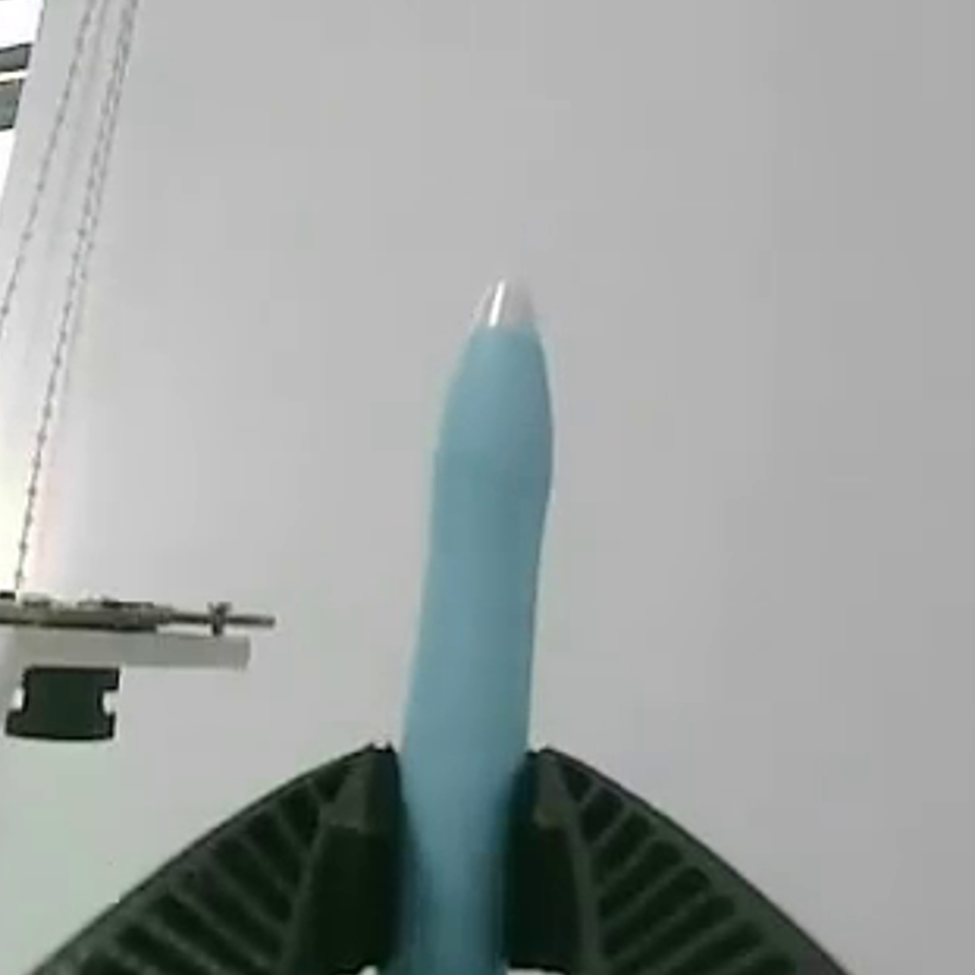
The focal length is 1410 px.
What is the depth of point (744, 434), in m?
0.496
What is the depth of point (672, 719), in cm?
48.9
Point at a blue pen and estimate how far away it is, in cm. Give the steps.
Location: (474, 565)
Opposite edges: (396, 764), (521, 776)
Apparent size = sqrt((521 - 396)^2 + (776 - 764)^2) = 126 px
Actual size: about 1.1 cm
Distance from the camera = focal length * actual size / apparent size = 1410 * 1.1 / 126 = 12.3 cm
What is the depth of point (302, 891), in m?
0.106
